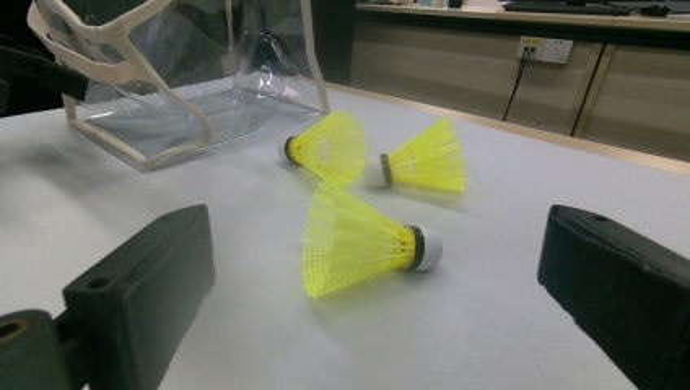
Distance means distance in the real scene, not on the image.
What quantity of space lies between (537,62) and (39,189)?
1.542m

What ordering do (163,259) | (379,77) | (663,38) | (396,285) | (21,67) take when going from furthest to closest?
(379,77)
(663,38)
(21,67)
(396,285)
(163,259)

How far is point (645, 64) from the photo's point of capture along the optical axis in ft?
3.839

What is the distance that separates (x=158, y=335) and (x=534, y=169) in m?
0.354

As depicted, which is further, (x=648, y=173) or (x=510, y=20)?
(x=510, y=20)

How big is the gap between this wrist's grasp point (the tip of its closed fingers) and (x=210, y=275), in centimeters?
5.2

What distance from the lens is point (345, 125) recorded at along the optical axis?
313 millimetres

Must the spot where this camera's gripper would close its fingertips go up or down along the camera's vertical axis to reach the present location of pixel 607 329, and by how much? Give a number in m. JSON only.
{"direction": "down", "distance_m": 0.021}

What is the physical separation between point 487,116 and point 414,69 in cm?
40.9

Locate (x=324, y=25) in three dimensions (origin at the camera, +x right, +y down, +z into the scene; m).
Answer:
(-0.071, -0.603, 1.255)

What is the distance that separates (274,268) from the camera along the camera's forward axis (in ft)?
0.712

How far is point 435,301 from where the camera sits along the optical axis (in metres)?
0.197

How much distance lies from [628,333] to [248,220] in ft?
0.763

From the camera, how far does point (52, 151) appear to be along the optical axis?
1.192 feet

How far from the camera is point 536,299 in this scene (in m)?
0.198

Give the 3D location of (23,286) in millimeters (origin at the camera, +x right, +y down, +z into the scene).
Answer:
(-187, 54, 204)

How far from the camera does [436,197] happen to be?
29.3 cm

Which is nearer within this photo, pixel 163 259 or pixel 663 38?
pixel 163 259

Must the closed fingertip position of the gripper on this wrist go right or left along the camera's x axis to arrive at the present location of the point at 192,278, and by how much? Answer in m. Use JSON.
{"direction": "left", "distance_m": 0.040}

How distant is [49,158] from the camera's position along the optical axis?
0.351 metres

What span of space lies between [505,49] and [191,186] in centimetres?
146.5

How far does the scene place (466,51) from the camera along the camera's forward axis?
150.1cm

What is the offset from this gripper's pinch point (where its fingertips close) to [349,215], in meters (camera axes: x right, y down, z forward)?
(-0.007, 0.004, 0.066)

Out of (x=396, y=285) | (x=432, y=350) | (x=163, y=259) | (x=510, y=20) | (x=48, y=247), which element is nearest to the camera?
(x=163, y=259)

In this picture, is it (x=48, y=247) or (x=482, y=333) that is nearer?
(x=482, y=333)

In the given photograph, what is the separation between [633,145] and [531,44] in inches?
20.62

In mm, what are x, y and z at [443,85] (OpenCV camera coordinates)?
(454, -502, 1622)
